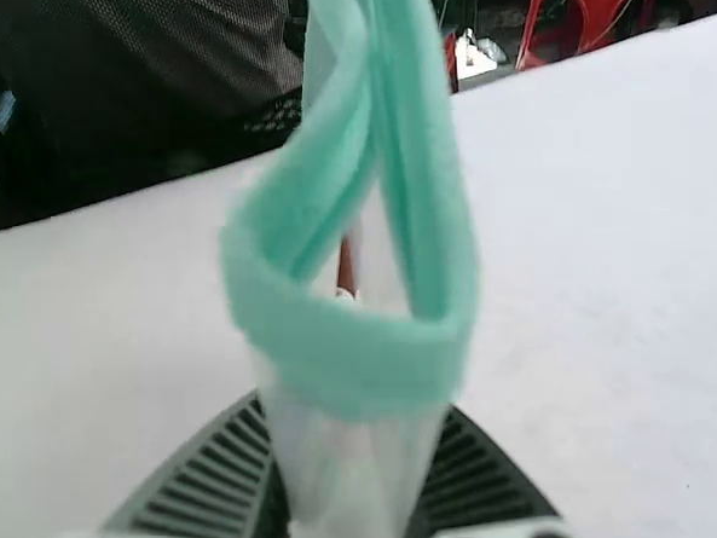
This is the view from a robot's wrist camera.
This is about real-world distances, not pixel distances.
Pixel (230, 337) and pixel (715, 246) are 293 mm apart.
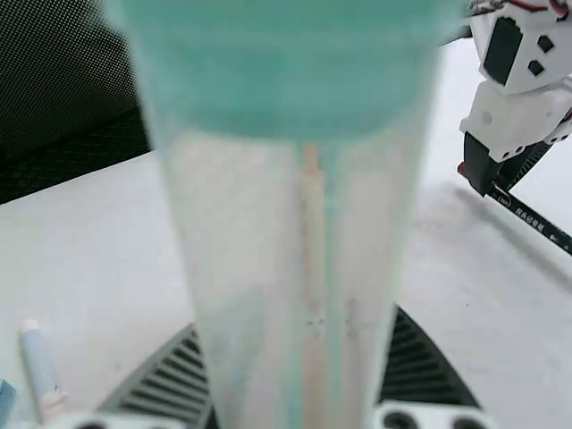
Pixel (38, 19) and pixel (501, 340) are 653 mm apart.
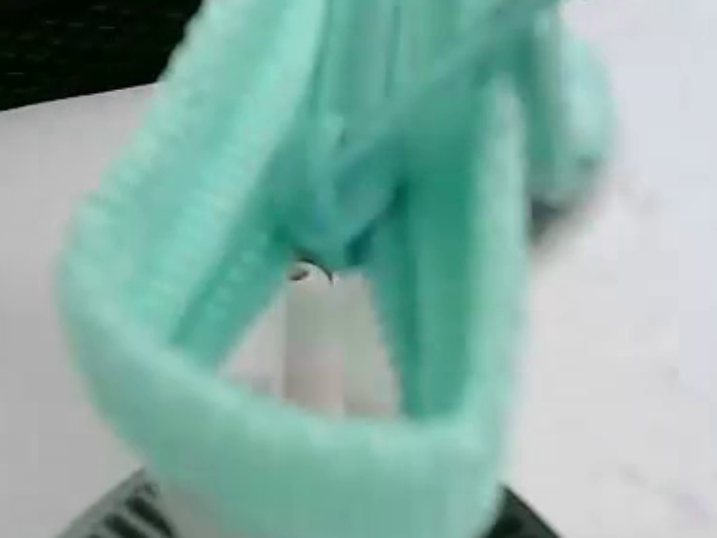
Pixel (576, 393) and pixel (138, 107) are 190 mm apart.
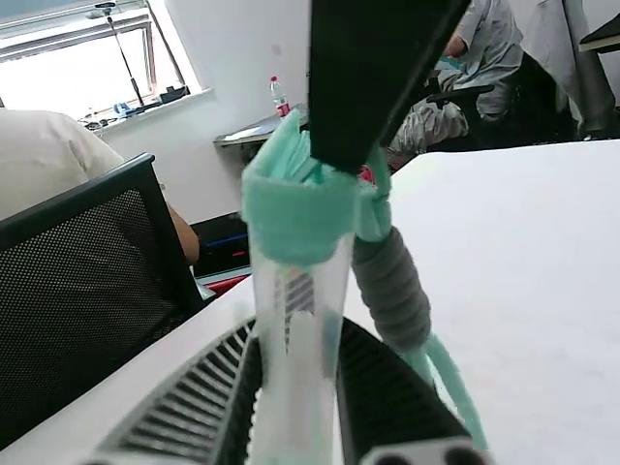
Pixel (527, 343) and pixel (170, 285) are 572 mm apart.
